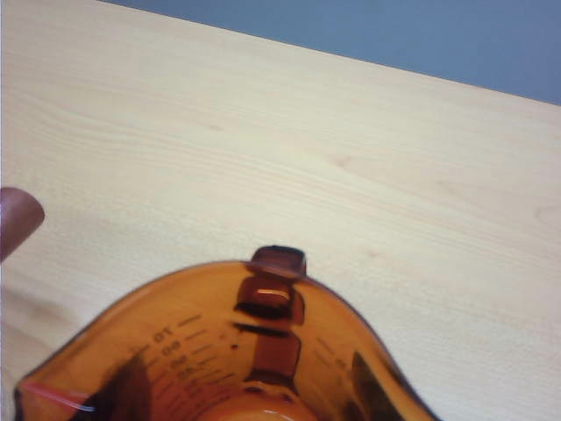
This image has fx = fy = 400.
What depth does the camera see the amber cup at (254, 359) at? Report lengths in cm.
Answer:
9.3 centimetres.
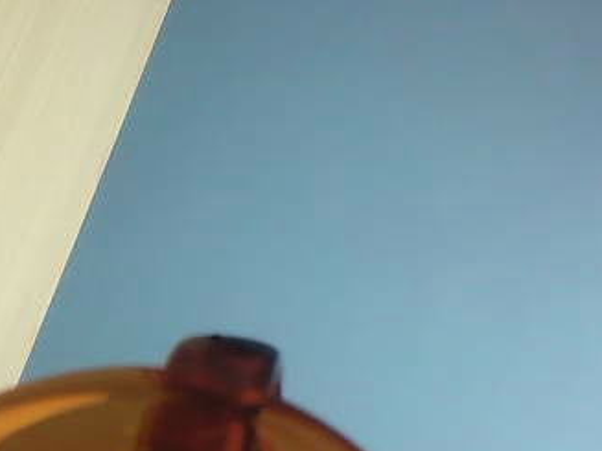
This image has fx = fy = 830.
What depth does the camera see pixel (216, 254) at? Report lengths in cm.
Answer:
177.6 centimetres.
